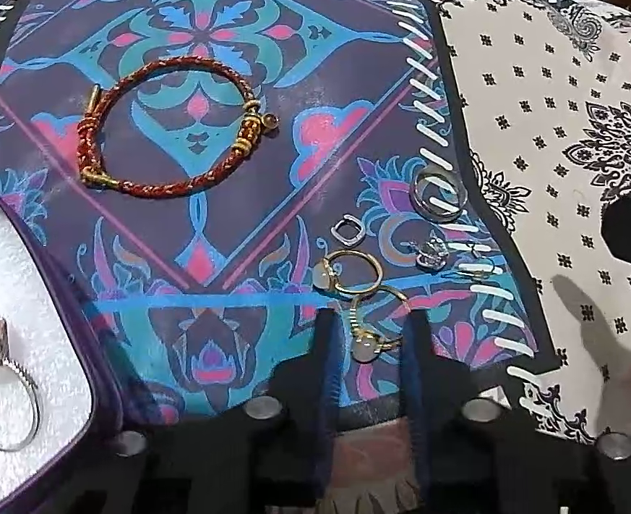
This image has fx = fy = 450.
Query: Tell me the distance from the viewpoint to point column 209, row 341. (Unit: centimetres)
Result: 11.6
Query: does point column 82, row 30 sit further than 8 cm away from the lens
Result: yes
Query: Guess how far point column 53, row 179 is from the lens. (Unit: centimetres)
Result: 12.7
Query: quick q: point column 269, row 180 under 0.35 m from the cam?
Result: yes
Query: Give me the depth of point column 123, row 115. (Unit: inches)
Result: 5.5
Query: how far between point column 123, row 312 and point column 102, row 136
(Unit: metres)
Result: 0.063
